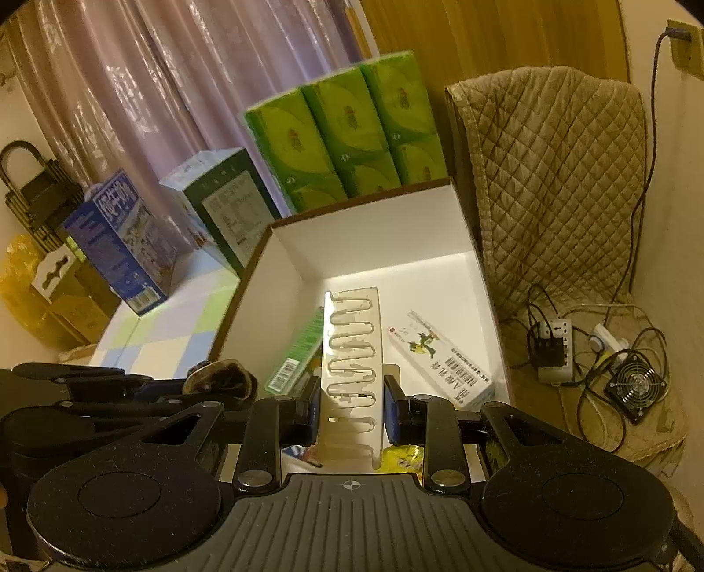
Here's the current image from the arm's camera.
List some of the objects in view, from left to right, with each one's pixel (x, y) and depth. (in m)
blue box: [115, 229], 0.512 m
green carton: [227, 206], 0.499 m
green carton: [283, 127], 0.384 m
green tissue pack: [297, 359], 0.330 m
green carton: [341, 104], 0.380 m
green tissue pack: [398, 91], 0.385 m
yellow plastic bag: [398, 459], 0.264 m
white open box: [415, 244], 0.432 m
green carton: [420, 159], 0.459 m
beige quilted chair: [551, 161], 0.467 m
white power strip: [562, 328], 0.599 m

